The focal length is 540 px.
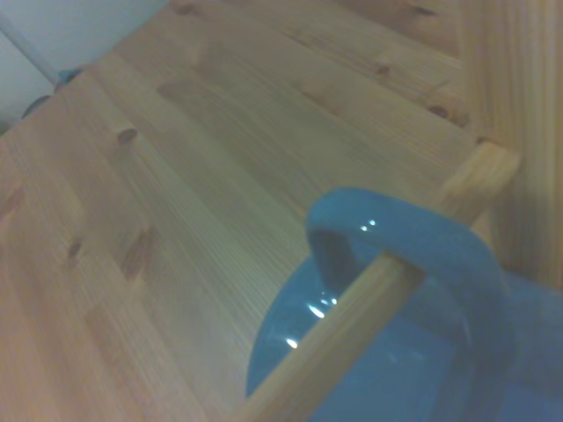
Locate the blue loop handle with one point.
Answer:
(414,238)

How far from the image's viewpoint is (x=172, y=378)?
38.5 cm

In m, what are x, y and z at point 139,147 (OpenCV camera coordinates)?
(-0.146, -0.070, 0.564)

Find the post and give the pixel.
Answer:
(515, 133)

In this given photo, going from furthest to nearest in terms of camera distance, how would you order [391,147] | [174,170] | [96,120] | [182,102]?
[96,120] > [182,102] > [174,170] > [391,147]

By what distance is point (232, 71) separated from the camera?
575mm

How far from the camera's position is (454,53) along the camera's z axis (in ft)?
1.510

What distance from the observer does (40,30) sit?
2028mm

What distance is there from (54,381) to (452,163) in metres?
0.347

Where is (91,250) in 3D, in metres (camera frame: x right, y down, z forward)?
(-0.172, 0.033, 0.500)

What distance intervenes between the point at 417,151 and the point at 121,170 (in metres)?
0.300

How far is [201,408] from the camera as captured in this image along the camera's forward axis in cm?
36.2

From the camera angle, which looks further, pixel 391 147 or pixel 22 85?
pixel 22 85

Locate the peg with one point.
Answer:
(369, 298)

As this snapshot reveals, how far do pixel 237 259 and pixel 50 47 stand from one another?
1.974 metres

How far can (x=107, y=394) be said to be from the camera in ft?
1.311

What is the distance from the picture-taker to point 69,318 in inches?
18.12

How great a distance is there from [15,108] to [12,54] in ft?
0.692

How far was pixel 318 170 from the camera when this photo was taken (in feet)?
1.457

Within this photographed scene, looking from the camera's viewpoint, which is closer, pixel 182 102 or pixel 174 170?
pixel 174 170
